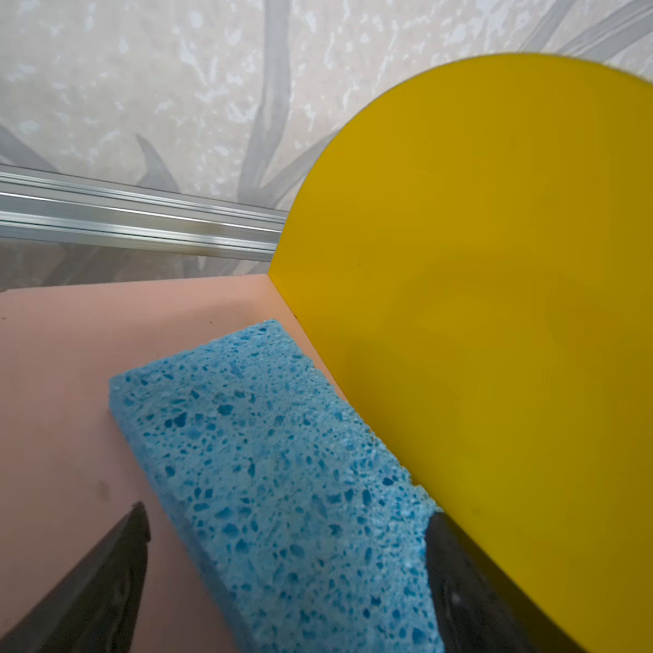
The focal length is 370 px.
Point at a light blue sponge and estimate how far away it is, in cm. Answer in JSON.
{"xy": [297, 509], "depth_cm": 11.4}
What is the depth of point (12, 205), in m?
0.226
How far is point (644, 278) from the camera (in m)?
0.086
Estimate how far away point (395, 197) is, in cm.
14.0
